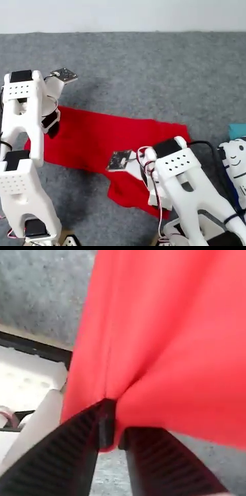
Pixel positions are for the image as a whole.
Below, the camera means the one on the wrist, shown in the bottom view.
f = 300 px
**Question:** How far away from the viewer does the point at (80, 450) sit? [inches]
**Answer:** 4.0

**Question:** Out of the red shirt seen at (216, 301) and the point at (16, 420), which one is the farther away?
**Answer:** point at (16, 420)

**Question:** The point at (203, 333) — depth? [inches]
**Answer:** 5.0

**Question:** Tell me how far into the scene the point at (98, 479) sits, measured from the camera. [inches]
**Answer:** 9.8

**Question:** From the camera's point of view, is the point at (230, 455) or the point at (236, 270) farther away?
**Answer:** point at (230, 455)

